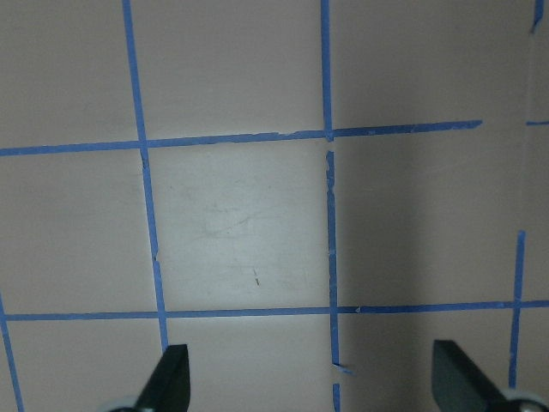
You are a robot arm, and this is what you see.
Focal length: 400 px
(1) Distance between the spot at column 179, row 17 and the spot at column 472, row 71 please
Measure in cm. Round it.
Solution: 36 cm.
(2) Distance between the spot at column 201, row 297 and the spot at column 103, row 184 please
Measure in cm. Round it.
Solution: 20 cm.
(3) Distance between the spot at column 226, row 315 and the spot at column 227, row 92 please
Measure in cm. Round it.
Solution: 30 cm.
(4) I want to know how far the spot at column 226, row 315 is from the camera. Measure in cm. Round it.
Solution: 56 cm.
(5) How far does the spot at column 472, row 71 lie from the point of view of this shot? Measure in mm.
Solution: 472 mm.
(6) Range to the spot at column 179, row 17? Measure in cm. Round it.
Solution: 48 cm.
